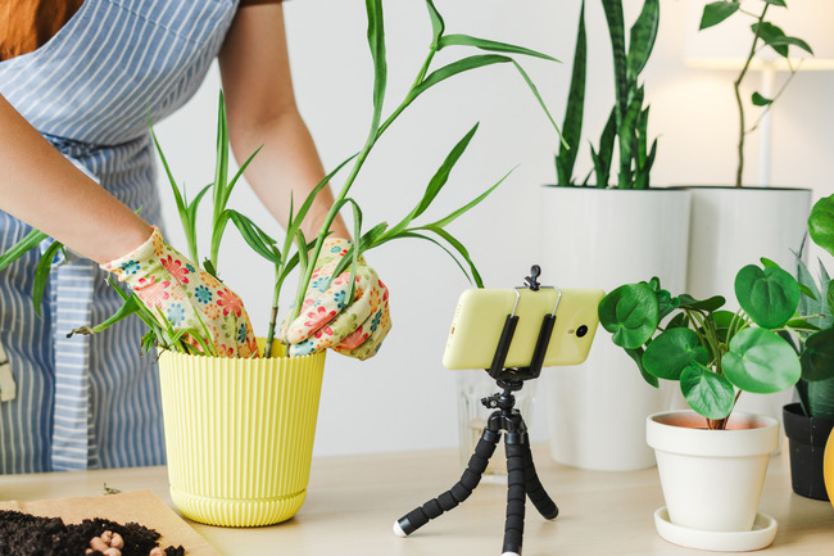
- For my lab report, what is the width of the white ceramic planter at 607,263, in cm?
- 16 centimetres
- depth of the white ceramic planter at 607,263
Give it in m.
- 1.66 metres
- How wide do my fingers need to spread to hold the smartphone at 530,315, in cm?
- 7 centimetres
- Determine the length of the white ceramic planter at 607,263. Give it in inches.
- 12 inches
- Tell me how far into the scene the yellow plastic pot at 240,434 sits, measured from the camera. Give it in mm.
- 1334 millimetres
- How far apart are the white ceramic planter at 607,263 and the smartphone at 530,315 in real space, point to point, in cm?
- 38 centimetres
